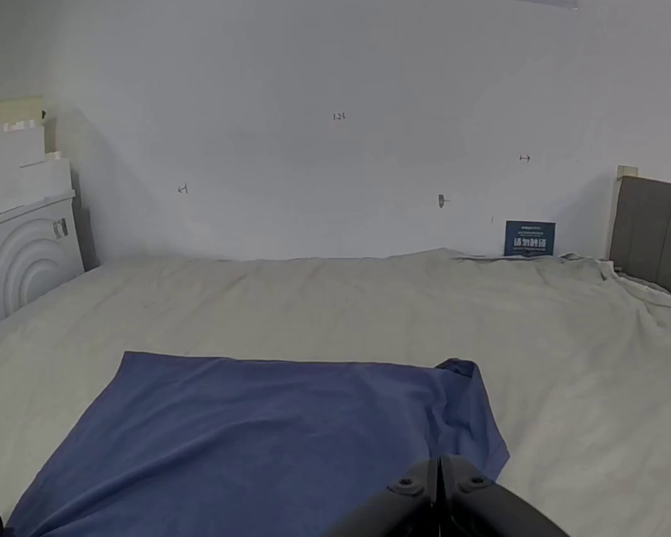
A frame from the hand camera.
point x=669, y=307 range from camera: 520mm
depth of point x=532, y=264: 952mm
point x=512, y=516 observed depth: 58mm
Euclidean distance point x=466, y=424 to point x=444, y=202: 884mm
